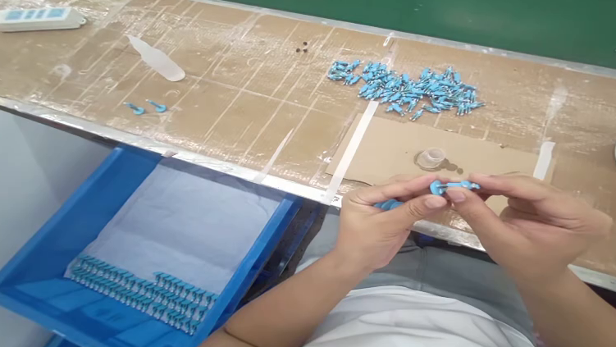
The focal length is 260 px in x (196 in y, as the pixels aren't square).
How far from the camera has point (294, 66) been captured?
0.46m

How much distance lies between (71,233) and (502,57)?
38.11 inches

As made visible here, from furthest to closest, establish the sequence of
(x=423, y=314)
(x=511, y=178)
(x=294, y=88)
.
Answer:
(x=294, y=88) → (x=423, y=314) → (x=511, y=178)

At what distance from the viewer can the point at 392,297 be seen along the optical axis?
0.33 meters

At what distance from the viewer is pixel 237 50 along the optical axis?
1.641ft

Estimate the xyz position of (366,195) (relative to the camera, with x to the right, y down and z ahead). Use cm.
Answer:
(5.3, 2.6, 22.6)

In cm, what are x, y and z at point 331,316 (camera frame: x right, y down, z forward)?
(2.9, 22.6, 30.9)

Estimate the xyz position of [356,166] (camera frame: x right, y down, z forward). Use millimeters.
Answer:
(73, -14, 375)

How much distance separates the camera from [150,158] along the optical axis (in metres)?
0.69

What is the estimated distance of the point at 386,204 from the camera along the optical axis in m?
0.23

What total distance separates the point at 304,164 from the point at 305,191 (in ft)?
0.19

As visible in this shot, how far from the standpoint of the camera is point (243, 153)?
0.43m

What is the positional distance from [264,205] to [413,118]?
418mm

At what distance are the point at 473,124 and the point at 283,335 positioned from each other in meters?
0.44

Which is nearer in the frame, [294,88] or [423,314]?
[423,314]

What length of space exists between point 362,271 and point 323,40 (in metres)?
0.50

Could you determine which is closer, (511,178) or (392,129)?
(511,178)

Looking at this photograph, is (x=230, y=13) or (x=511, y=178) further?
(x=230, y=13)

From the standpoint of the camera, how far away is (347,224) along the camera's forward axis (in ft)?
0.76

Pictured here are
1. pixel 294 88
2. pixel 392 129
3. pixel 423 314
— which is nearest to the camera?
pixel 423 314

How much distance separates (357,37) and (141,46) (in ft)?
1.15

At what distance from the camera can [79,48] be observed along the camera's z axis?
1.834ft

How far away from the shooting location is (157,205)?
673mm
